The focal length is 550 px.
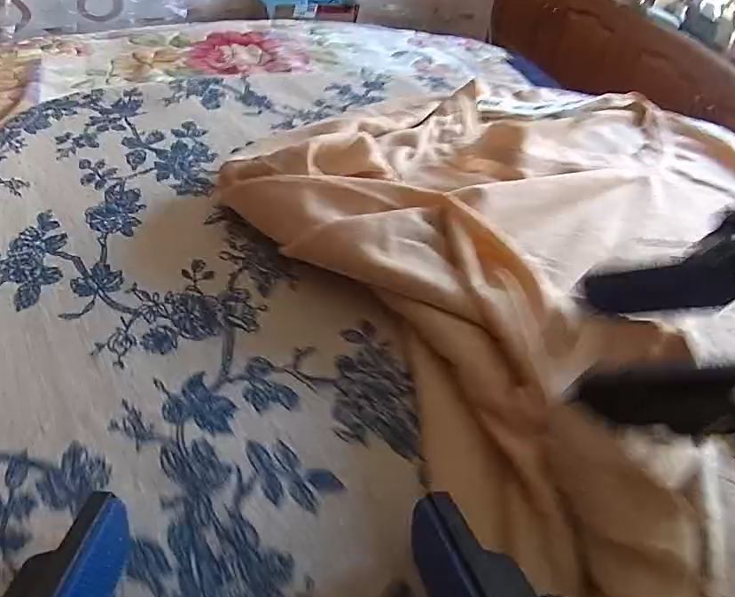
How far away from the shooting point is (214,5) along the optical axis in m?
1.71

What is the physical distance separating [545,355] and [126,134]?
0.713 ft

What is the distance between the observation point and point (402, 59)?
1.18 meters

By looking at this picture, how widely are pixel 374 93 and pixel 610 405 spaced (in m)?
0.25

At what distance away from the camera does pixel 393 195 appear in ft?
0.62

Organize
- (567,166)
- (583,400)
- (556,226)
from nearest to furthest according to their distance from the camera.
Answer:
(583,400) → (556,226) → (567,166)

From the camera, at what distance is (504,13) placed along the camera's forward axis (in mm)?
2045

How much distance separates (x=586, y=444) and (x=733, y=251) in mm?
81

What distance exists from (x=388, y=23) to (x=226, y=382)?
2.13 m

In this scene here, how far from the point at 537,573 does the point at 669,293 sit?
0.307 feet

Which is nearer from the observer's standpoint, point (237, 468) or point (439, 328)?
point (237, 468)

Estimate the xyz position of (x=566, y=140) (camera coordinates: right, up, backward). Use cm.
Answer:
(12.4, 9.8, -31.0)

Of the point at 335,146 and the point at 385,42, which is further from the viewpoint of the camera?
the point at 385,42

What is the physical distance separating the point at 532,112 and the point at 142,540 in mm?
321

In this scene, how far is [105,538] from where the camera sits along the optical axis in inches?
3.53

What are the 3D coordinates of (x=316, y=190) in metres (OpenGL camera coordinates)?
(-0.017, 0.037, -0.187)

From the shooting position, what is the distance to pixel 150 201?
8.13 inches

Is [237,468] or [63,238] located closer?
[237,468]

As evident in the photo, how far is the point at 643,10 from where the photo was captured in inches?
56.33

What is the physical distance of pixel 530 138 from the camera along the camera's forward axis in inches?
10.54

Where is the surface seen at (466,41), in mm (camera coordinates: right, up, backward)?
(309, 743, -1443)

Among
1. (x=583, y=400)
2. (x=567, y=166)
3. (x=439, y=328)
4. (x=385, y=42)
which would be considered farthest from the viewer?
(x=385, y=42)

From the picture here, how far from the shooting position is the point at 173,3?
1646 millimetres
